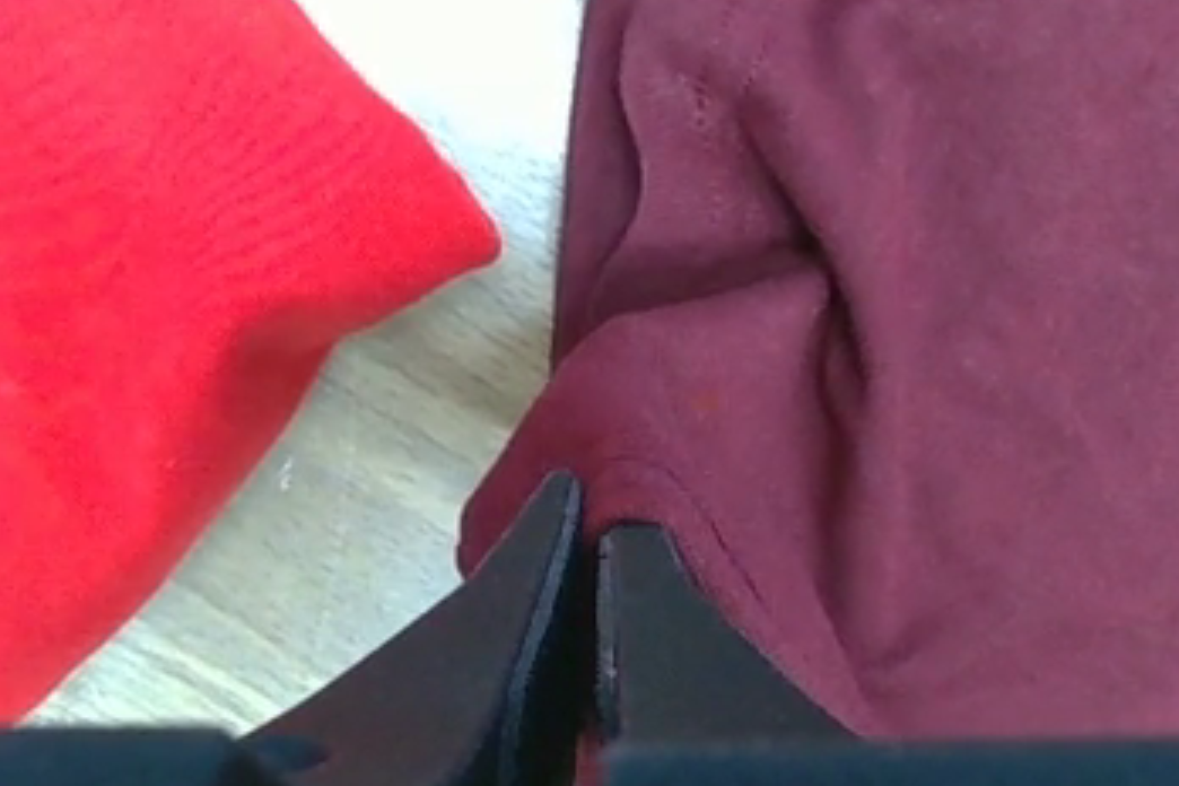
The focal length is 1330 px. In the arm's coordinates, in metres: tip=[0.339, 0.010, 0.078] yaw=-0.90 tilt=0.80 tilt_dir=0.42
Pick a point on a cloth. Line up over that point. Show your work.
Cloth: at (1146, 211)
Spot straight below the gripper: (508, 420)
Gap right in the picture ≈ 0.111 m
Gap up in the picture ≈ 0.032 m
Picture right, in the arm's axes = (cos(yaw), sin(yaw)) = (cos(-0.90), sin(-0.90)) = (0.622, -0.783)
Picture up, in the arm's axes = (-sin(yaw), cos(yaw)) = (0.783, 0.622)
Move = gap right × picture right + gap up × picture up = 0.111 × (0.622, -0.783) + 0.032 × (0.783, 0.622) = (0.094, -0.067) m
Target = tip + move = (0.339, 0.010) + (0.094, -0.067) = (0.433, -0.057) m
Length of the move = √(0.094² + (-0.067)²) = 0.115 m
Lined up to begin with (within 0.02 m)? 0.115 ≥ 0.02, so no
